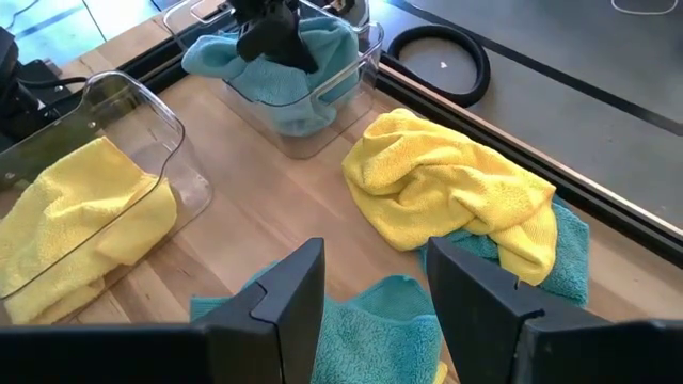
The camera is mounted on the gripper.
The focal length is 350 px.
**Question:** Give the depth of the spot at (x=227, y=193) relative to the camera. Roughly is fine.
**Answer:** 16 inches

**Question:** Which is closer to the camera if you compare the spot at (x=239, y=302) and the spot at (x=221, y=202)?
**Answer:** The spot at (x=239, y=302)

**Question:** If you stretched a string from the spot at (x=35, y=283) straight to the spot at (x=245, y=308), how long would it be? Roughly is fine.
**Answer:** 16 inches

